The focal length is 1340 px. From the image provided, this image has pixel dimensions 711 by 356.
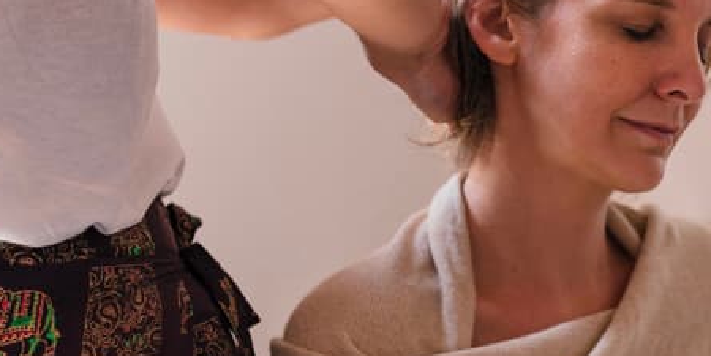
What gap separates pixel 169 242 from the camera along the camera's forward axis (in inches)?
42.5

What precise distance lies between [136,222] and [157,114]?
117 mm

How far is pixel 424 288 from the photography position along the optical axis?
131 cm

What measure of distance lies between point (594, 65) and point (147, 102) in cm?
43

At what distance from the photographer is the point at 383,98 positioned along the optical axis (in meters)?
2.78

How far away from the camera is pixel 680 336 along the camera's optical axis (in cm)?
134

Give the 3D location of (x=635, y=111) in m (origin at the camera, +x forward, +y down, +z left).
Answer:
(1.23, -0.06, -0.26)

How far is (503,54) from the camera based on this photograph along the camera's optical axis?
4.27 feet

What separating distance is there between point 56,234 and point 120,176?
0.07 m

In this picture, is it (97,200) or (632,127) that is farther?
(632,127)

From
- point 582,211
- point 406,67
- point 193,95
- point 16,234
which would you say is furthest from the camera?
point 193,95

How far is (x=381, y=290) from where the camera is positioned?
1311 mm

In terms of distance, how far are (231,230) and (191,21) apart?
3.75 ft

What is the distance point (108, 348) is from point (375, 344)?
0.35m

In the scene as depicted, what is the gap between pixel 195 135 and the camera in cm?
230

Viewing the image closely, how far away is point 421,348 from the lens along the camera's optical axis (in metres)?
1.27

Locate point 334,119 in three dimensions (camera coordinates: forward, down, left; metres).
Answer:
(2.66, -0.12, 0.04)

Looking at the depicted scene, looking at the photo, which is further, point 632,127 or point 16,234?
point 632,127

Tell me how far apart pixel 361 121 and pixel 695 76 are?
5.08 ft

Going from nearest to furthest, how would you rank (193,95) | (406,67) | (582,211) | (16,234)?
(16,234) → (406,67) → (582,211) → (193,95)

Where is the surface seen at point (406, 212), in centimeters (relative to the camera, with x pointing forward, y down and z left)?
(292, 8, -11)

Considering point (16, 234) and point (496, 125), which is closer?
point (16, 234)

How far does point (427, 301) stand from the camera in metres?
1.31
